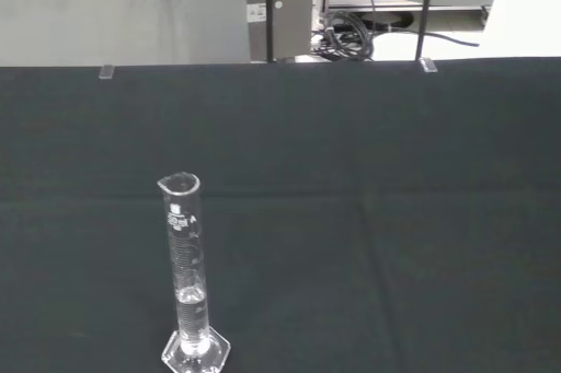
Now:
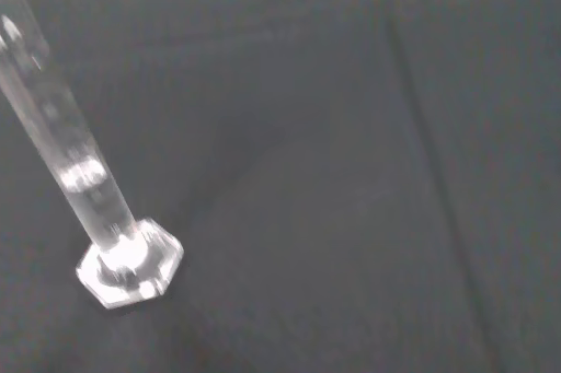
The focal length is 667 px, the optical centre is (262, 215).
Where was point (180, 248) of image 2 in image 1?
[229, 345]
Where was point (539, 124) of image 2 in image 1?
[455, 296]
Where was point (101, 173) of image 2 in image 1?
[201, 294]
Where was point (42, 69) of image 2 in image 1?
[197, 239]
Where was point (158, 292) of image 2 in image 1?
[215, 372]
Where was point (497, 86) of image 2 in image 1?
[431, 266]
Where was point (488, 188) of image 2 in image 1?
[422, 333]
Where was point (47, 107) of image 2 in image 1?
[192, 258]
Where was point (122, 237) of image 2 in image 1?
[200, 335]
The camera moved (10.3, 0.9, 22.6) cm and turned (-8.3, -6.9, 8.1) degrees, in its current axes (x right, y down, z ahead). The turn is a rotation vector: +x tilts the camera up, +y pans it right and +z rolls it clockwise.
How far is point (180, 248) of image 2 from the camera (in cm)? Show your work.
In image 1: (229, 345)
Lens distortion: small
Without the rotation = (229, 345) rotated by (8.3, 6.9, -8.1) degrees = (321, 245)
Shift in x = 321 - 180 = 141 px
Pixels from centre = 321 - 262 = 59 px
Depth = (focal length * move right - pixels from centre * move ahead) / shift = (667 * 10.3 - 59 * 22.6) / 141 = (6870.1 - 1333.4) / 141 = 5536.7 / 141 = 39.3 cm
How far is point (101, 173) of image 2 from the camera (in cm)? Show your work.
In image 1: (201, 294)
Lens distortion: small
Without the rotation = (201, 294) rotated by (8.3, 6.9, -8.1) degrees = (286, 199)
Shift in x = 286 - 101 = 185 px
Pixels from centre = 286 - 262 = 24 px
Depth = (focal length * move right - pixels from centre * move ahead) / shift = (667 * 10.3 - 24 * 22.6) / 185 = (6870.1 - 542.4) / 185 = 6327.7 / 185 = 34.2 cm
